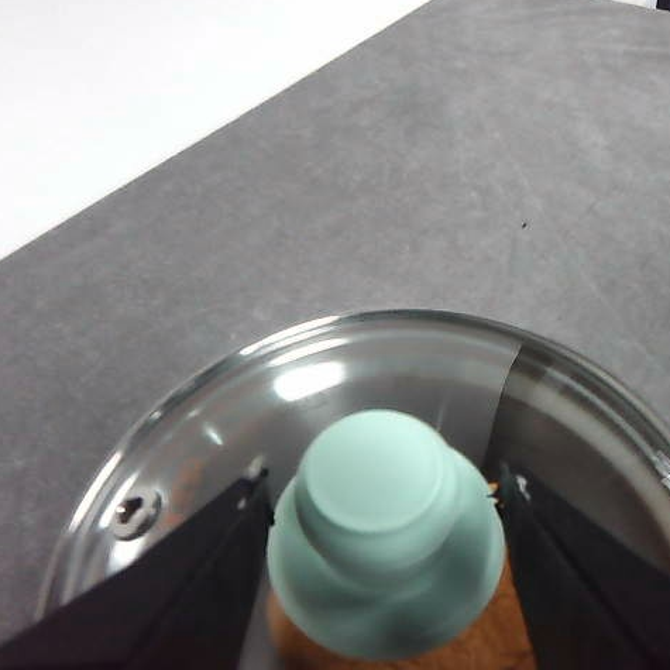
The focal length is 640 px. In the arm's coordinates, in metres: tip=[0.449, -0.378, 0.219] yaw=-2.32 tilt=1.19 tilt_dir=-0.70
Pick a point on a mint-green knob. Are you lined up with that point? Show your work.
Mint-green knob: pixel (385, 539)
Spot straight below the gripper: (391, 486)
Offset right in the picture ≈ -0.001 m
Offset up in the picture ≈ -0.013 m
Picture right, in the arm's axes = (cos(yaw), sin(yaw)) = (cos(-2.32), sin(-2.32)) = (-0.681, -0.732)
Picture up, in the arm's axes = (-sin(yaw), cos(yaw)) = (0.732, -0.681)
Move = offset right · picture right + offset up · picture up = -0.001 · (-0.681, -0.732) + (-0.013) · (0.732, -0.681) = (-0.009, 0.010) m
Target = tip + move = (0.449, -0.378) + (-0.009, 0.010) = (0.440, -0.368) m
Distance to move = √((-0.009)² + 0.010²) = 0.013 m
Lined up (within 0.02 m)? 0.013 < 0.02, so yes
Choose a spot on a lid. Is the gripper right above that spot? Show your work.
Lid: pixel (505, 394)
Spot straight below the gripper: (391, 486)
Offset right in the picture ≈ 0.030 m
Offset up in the picture ≈ 0.059 m
Picture right, in the arm's axes = (cos(yaw), sin(yaw)) = (cos(-2.32), sin(-2.32)) = (-0.681, -0.732)
Picture up, in the arm's axes = (-sin(yaw), cos(yaw)) = (0.732, -0.681)
Move = offset right · picture right + offset up · picture up = 0.030 · (-0.681, -0.732) + 0.059 · (0.732, -0.681) = (0.023, -0.062) m
Target = tip + move = (0.449, -0.378) + (0.023, -0.062) = (0.472, -0.440) m
Distance to move = √(0.023² + (-0.062)²) = 0.066 m
Lined up (within 0.02 m)? 0.066 ≥ 0.02, so no
